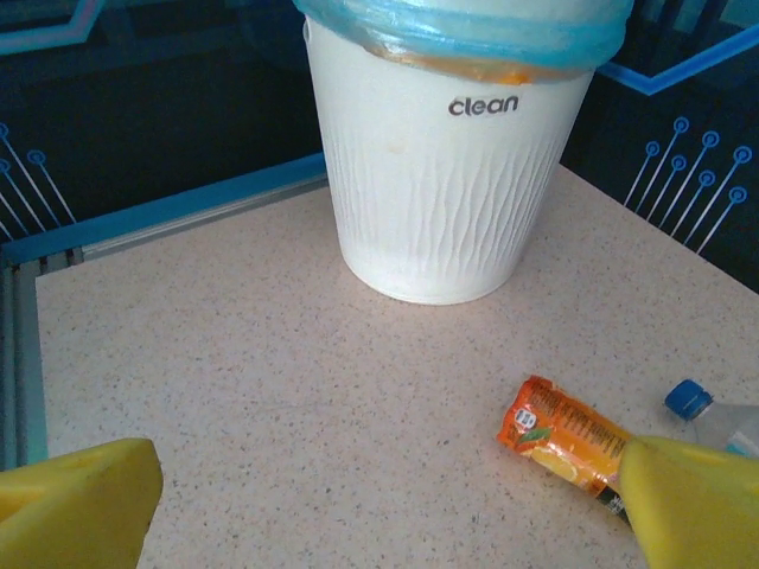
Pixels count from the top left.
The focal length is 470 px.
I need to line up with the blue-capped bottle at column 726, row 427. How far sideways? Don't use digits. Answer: right twenty-six centimetres
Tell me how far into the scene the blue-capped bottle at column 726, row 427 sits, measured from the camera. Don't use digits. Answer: thirty-five centimetres
